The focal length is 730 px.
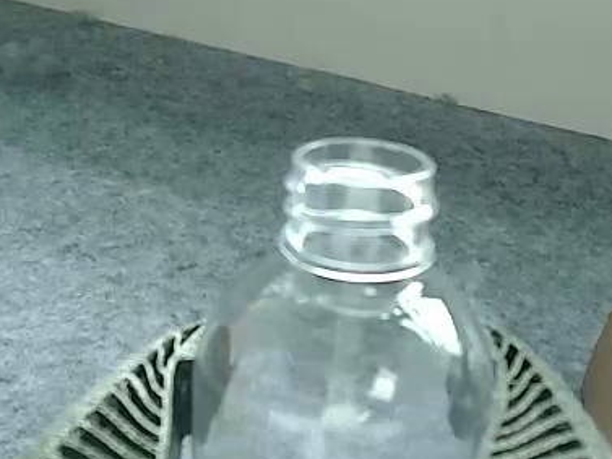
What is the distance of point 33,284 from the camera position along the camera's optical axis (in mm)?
296

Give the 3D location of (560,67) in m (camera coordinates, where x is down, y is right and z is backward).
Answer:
(-0.098, 0.153, -0.435)

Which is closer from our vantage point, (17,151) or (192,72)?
(17,151)

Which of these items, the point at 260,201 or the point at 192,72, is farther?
the point at 192,72

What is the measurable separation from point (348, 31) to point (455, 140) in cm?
10.0

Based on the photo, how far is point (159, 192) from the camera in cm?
35.3

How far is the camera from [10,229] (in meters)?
0.319

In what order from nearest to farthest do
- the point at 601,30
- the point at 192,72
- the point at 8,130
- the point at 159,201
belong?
the point at 159,201, the point at 8,130, the point at 601,30, the point at 192,72

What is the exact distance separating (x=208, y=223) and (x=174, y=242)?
2.1cm

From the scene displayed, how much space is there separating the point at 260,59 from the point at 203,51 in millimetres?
38

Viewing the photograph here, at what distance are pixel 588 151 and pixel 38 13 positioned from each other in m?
0.367

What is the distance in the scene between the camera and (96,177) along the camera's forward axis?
0.356 metres

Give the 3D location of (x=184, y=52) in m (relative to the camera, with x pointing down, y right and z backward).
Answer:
(-0.115, -0.079, -0.472)

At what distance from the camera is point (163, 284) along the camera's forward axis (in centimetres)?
30.5

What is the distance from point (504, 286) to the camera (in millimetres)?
331

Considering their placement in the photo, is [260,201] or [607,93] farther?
[607,93]

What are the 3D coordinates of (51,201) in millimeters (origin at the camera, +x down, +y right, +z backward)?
(-13, -117, -337)

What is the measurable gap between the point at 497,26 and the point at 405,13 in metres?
0.056

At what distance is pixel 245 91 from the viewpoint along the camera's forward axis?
441 millimetres

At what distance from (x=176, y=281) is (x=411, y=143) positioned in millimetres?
174

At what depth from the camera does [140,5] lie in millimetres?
483

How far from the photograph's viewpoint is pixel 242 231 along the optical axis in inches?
13.32

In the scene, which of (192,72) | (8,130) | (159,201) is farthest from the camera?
(192,72)
